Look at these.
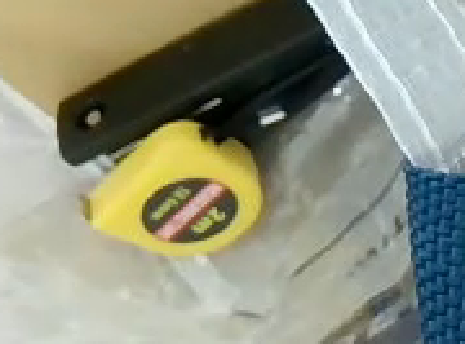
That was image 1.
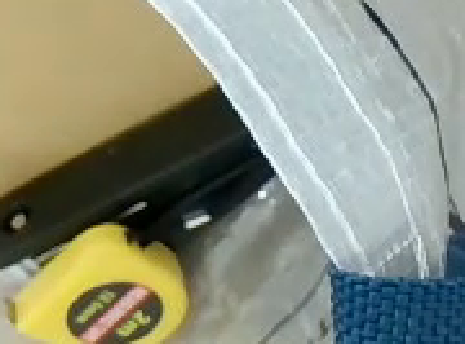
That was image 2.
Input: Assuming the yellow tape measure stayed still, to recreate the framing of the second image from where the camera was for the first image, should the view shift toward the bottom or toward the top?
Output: Toward the top
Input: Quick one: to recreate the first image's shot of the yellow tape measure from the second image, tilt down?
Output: Yes
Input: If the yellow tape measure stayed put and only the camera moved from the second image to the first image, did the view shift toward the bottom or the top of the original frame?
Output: The bottom
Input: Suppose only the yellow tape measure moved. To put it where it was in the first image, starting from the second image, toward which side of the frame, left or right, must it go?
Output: Right
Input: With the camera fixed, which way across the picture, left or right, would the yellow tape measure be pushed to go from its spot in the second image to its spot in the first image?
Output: Right
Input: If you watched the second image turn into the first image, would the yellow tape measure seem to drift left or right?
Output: Right
